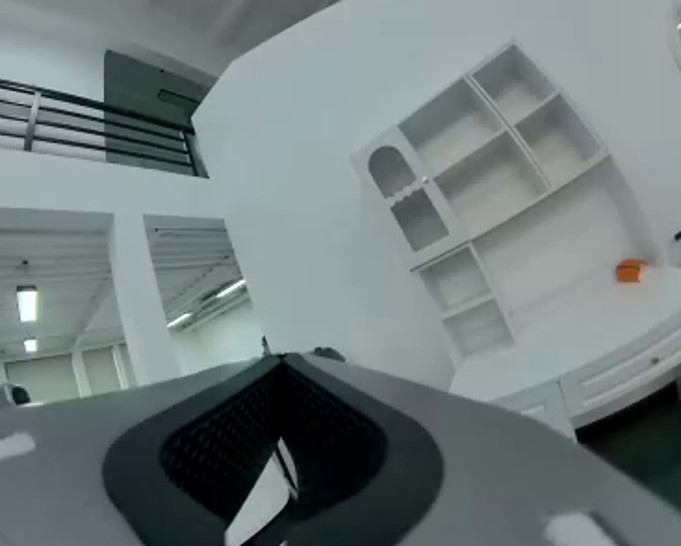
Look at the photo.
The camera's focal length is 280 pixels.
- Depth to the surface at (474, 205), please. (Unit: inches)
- approx. 51.2 in
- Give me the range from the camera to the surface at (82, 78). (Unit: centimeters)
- approx. 172.3 cm
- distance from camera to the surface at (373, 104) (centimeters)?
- approx. 144.1 cm
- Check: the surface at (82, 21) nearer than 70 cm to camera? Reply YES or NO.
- NO
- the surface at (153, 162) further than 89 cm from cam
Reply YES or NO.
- YES
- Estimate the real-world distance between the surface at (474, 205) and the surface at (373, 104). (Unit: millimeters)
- approx. 787 mm
